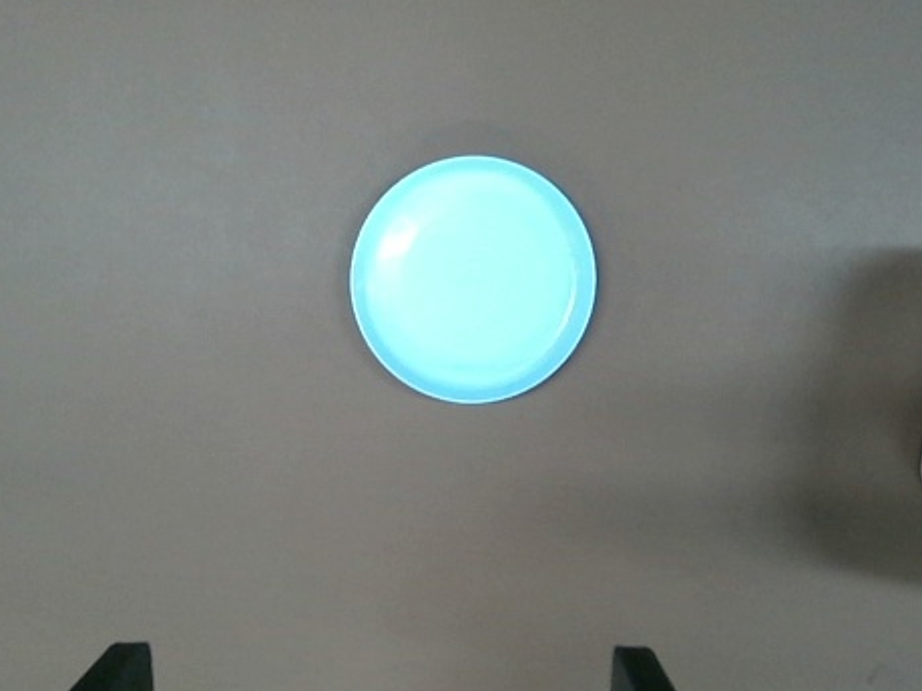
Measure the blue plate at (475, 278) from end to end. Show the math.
True span ≈ 18.9 cm
Opposite edges: (473, 155), (473, 404)
Apparent span = 404 - 155 = 249 px
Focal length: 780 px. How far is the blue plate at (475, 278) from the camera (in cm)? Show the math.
Depth = focal length * true span / apparent span = 780 * 18.9 / 249 = 59.2 cm
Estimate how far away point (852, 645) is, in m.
0.627
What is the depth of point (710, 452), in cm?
61.5
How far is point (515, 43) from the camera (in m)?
0.584
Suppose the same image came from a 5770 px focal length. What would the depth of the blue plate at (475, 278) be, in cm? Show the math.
Depth = focal length * true span / apparent span = 5770 * 18.9 / 249 = 438.0 cm
